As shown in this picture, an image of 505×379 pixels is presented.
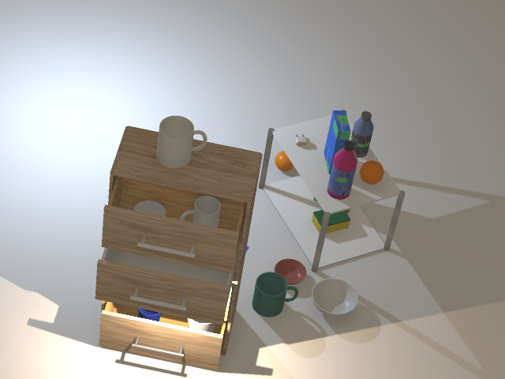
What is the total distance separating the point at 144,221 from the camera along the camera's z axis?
3502 millimetres

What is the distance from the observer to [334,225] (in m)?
4.349

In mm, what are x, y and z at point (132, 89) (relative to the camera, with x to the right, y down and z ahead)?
(-396, -330, 4724)

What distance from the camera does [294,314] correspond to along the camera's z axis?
4.138 metres

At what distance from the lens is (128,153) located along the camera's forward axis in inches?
142.40

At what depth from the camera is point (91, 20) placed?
194.57 inches

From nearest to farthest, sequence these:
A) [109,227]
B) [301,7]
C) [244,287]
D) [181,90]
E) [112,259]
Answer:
[109,227] < [112,259] < [244,287] < [181,90] < [301,7]

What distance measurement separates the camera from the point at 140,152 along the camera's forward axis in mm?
3624

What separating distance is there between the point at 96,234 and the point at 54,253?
147 mm

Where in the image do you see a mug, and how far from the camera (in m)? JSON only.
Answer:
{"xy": [205, 211], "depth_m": 3.675}

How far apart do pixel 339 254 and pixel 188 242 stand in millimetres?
890

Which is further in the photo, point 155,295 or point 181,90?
point 181,90

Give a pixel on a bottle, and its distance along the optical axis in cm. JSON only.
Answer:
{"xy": [362, 134], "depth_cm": 419.7}

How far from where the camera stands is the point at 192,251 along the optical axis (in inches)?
138.56

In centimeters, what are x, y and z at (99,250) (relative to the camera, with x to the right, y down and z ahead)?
(-45.4, 18.1, 422.0)

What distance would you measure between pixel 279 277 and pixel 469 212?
29.35 inches

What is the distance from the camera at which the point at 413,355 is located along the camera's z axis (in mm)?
4084

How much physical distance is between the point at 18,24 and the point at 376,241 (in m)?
1.479

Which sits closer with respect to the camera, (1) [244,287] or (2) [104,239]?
(2) [104,239]
